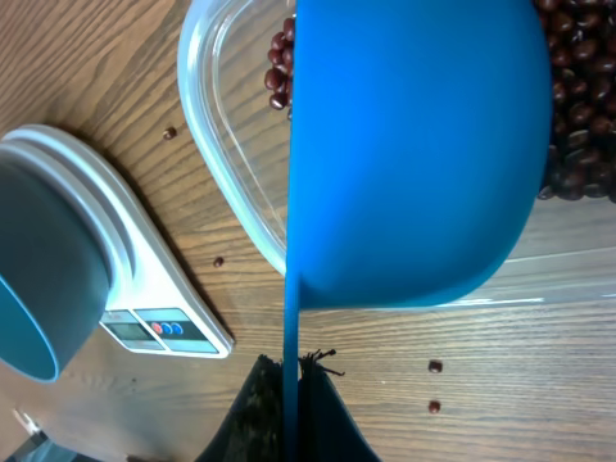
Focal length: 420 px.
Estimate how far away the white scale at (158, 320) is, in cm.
32.6
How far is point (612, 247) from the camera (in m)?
0.167
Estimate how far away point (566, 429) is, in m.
0.229
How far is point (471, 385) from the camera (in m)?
0.244
